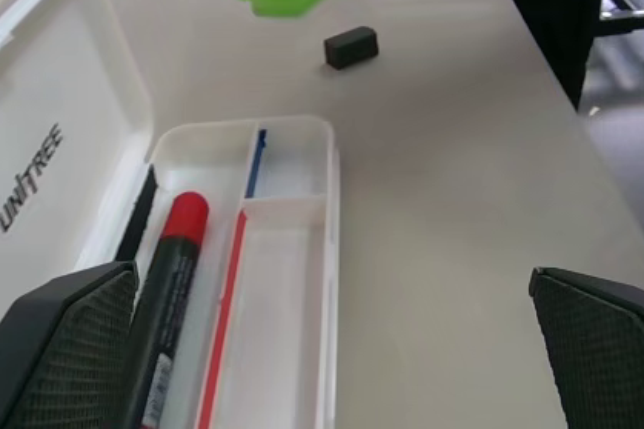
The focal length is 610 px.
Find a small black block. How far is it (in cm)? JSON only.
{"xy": [348, 48], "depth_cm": 33.2}
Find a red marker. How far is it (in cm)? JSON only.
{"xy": [157, 322], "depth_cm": 20.8}
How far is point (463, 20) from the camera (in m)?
0.380
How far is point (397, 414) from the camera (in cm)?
18.5
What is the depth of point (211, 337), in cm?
21.5
